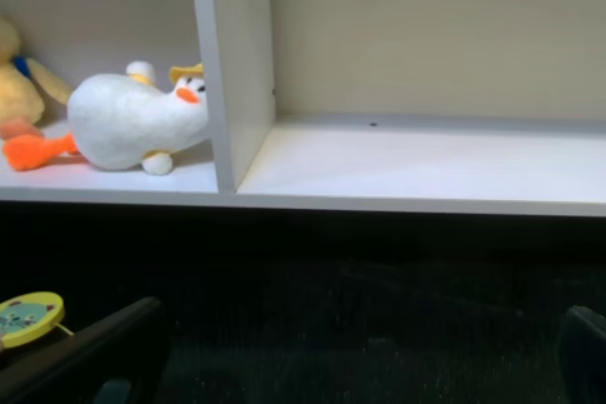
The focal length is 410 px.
Ignoring sideways offset, the yellow duck plush is ahead of the fingertips along the tool axis by 291mm.
The arm's lateral step to align the jaws with the yellow duck plush is 341mm left.
